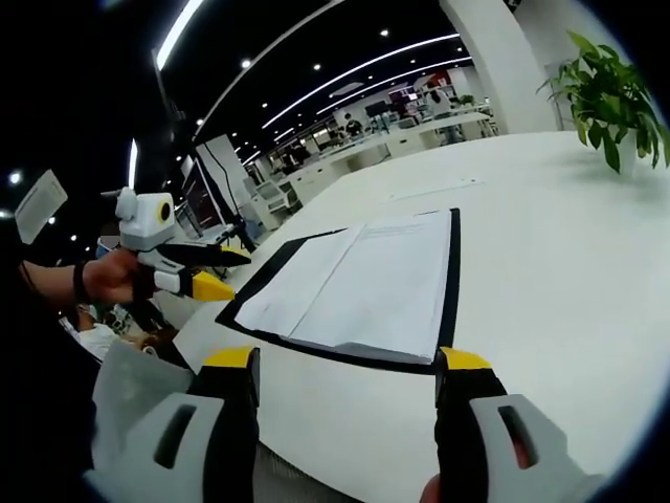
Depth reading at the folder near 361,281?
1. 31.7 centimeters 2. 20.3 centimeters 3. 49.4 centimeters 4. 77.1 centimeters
1. 31.7 centimeters
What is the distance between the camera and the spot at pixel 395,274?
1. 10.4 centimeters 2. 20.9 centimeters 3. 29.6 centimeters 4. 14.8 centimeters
3. 29.6 centimeters
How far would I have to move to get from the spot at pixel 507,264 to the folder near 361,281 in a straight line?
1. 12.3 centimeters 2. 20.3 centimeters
2. 20.3 centimeters
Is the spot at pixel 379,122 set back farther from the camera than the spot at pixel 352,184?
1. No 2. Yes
2. Yes
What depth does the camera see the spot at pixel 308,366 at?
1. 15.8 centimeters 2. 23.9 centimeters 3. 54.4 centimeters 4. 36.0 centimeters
2. 23.9 centimeters
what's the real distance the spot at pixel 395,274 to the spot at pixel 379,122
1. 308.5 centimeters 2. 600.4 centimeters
2. 600.4 centimeters
